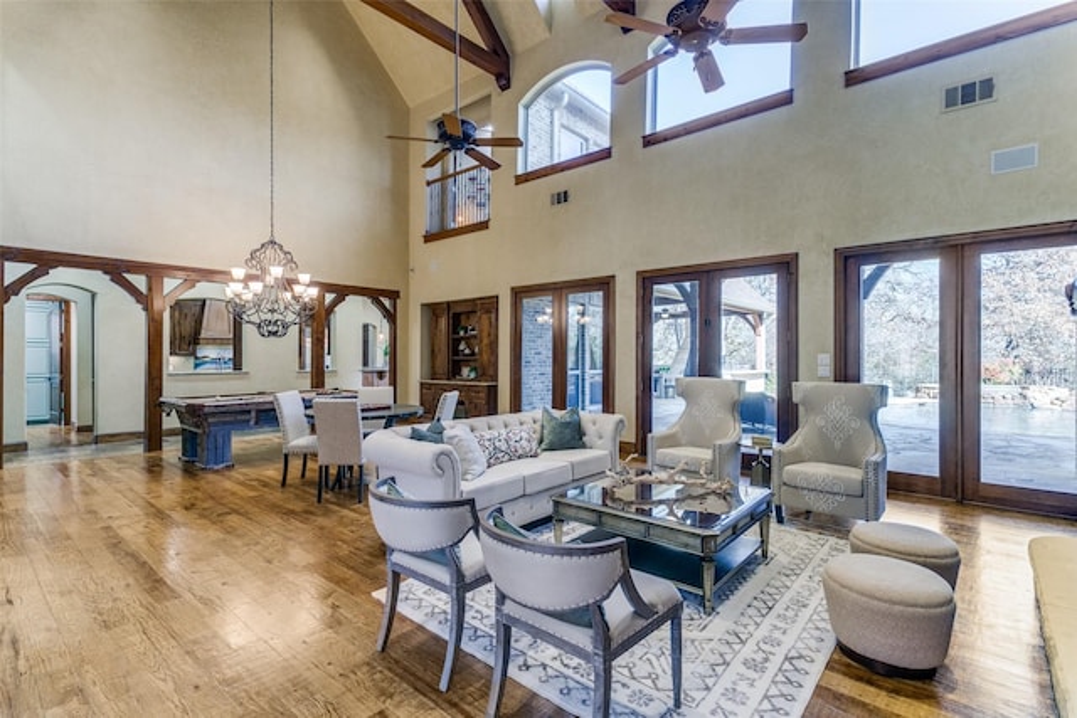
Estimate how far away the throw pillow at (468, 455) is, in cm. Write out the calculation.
Opposite edges: (452, 422), (477, 477)
Real size ≈ 43.7 cm
Size in pixels = √((477 − 452)² + (477 − 422)²) = 60 px
Focal length ≈ 530 px
Distance from the camera = focal length × real size / size in pixels = 530 × 43.7 / 60 = 386.0 cm
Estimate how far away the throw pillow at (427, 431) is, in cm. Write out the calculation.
Opposite edges: (409, 431), (444, 431)
Real size ≈ 23.8 cm
Size in pixels = 444 − 409 = 35 px
Distance from the camera = focal length × real size / size in pixels = 530 × 23.8 / 35 = 360.4 cm
